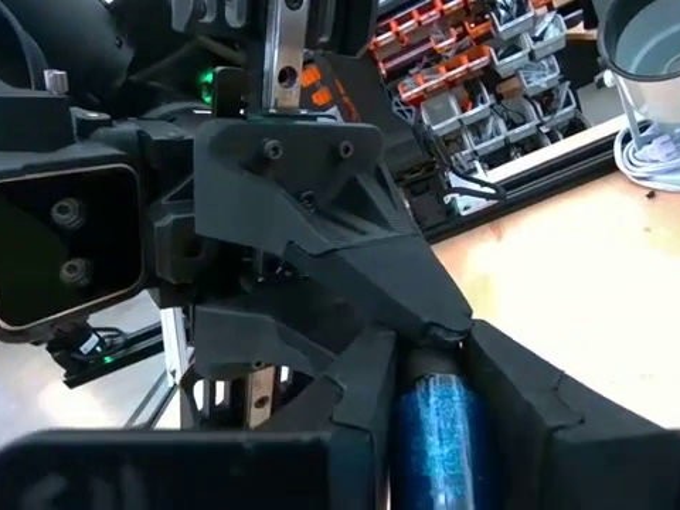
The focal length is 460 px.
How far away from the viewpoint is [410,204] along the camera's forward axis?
576mm

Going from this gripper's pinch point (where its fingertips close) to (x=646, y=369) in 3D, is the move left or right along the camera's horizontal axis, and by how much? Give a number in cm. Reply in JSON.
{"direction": "right", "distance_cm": 17.6}

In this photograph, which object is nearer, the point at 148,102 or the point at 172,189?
the point at 172,189

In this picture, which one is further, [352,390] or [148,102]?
[148,102]

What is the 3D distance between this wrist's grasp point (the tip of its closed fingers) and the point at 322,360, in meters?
0.029

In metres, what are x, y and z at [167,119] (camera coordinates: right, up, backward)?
(-0.063, 0.050, -0.174)

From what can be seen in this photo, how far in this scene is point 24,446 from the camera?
0.038 meters

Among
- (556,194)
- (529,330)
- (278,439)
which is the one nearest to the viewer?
(278,439)

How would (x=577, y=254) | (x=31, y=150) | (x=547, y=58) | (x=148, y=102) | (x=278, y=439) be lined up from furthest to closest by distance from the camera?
(x=547, y=58) > (x=577, y=254) > (x=148, y=102) > (x=31, y=150) > (x=278, y=439)

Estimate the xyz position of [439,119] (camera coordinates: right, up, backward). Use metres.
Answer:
(0.472, 0.635, -2.122)

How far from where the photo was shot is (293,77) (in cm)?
13.3

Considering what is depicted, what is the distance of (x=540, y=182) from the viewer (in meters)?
0.546

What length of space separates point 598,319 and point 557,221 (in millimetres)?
179

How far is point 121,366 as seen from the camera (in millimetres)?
739

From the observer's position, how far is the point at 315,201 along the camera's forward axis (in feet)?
0.437

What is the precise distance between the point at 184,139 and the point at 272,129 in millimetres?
39

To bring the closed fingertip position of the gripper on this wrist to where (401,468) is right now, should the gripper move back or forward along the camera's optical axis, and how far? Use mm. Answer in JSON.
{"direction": "back", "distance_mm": 32}

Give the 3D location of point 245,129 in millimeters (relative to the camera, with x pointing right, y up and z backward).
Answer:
(-23, 31, -117)

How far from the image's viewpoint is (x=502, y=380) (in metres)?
0.073

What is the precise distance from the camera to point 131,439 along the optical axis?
37 millimetres

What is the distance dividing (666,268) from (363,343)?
35.7 cm

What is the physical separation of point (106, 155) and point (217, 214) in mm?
41

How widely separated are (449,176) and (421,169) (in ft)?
0.194

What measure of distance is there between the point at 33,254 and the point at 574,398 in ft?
0.438

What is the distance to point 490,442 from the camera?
7.6cm

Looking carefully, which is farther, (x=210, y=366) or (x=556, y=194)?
(x=556, y=194)

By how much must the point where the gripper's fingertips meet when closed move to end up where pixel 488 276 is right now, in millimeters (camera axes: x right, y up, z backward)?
(132, -3, -350)
